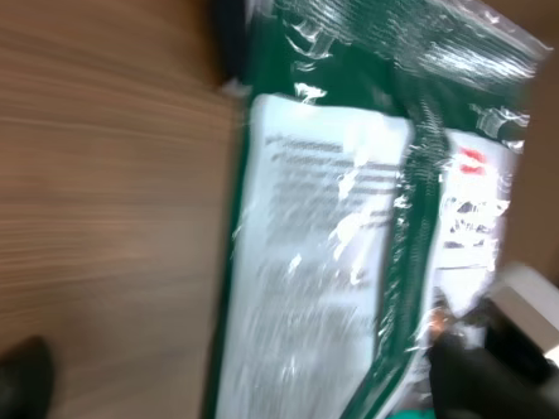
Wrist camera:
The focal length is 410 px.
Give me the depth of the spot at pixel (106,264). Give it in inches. The camera is 11.2 inches from the spot at pixel (106,264).
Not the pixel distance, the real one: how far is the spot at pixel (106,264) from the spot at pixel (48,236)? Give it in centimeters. It's about 4.6 centimeters.
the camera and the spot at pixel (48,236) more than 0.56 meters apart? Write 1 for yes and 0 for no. 0
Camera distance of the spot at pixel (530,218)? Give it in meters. Maybe 0.848 meters.
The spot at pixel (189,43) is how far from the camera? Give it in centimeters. It's about 37.3 centimeters away.
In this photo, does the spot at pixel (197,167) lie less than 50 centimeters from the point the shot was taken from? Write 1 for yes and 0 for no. 1
